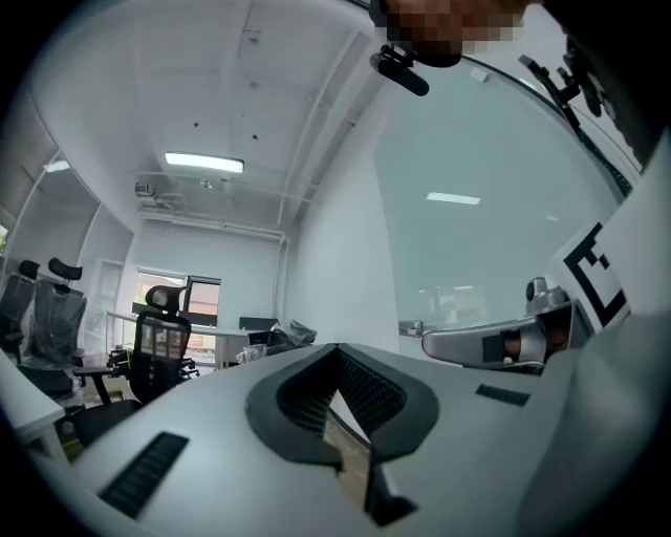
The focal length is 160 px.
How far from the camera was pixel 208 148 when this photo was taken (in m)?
1.954

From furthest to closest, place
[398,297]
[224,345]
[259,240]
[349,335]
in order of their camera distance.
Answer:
[259,240] > [224,345] > [349,335] > [398,297]

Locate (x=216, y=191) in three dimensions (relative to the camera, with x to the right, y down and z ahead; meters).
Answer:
(-2.775, -1.769, 2.936)

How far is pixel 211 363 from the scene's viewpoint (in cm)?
243.8

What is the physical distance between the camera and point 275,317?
3.234m

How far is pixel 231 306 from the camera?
113.76 inches

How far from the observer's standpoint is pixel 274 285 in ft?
11.112

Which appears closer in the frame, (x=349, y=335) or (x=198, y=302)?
(x=349, y=335)

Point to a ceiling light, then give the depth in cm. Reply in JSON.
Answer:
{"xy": [206, 163], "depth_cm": 155.2}

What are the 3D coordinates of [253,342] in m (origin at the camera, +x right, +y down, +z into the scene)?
(-0.866, 0.780, 1.447)

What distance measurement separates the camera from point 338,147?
7.194 ft

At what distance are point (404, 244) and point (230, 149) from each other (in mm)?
3249

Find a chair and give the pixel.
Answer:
(163, 335)

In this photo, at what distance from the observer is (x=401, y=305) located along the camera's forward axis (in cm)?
78.8

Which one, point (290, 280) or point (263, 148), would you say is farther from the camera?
point (290, 280)

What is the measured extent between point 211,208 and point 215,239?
0.797 meters

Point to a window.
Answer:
(201, 299)

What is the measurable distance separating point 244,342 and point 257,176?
130.95 inches

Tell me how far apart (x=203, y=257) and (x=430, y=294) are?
4.006 metres

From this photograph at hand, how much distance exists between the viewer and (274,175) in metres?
2.774
